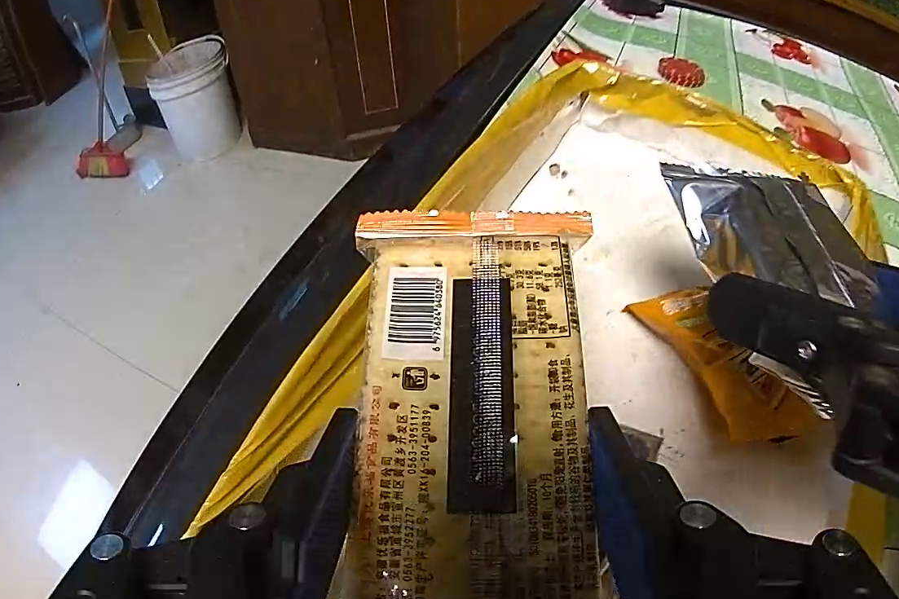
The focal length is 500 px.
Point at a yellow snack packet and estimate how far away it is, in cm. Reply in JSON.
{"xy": [724, 373], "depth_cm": 15.7}
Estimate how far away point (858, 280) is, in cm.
11.8
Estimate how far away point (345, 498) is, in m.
0.089
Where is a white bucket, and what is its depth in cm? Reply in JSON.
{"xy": [193, 95], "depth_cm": 139.7}
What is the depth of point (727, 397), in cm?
15.1
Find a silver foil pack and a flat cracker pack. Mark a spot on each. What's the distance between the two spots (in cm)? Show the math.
Silver foil pack: at (764, 218), depth ≈ 13.2 cm
Flat cracker pack: at (472, 407), depth ≈ 10.6 cm
Difference in the image plane ≈ 10.0 cm
Depth difference = 13.2 - 10.6 = 2.6 cm
Total distance = √(difference in the image plane² + depth difference²) = √(10.0² + 2.6²) = 10.3 cm
